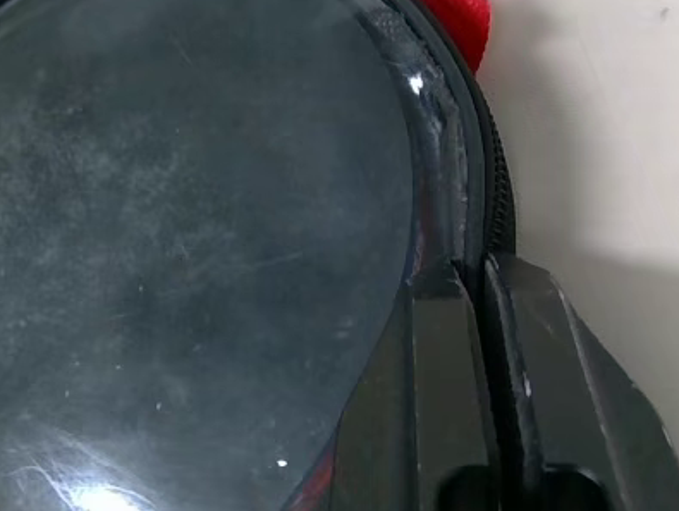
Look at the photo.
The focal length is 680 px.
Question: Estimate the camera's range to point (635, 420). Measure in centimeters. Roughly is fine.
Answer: About 6 centimeters.

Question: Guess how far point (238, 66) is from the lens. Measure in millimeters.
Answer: About 134 millimeters.

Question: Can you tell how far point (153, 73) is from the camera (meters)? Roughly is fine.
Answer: About 0.15 meters.

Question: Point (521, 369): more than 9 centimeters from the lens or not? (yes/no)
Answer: No.

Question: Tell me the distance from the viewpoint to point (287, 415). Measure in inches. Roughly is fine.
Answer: About 4 inches.

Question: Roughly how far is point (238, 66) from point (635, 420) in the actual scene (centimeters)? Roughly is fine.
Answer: About 10 centimeters.

